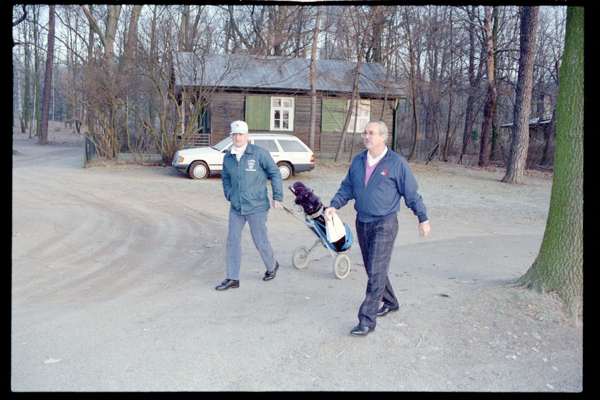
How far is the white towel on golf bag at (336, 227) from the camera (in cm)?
577.3
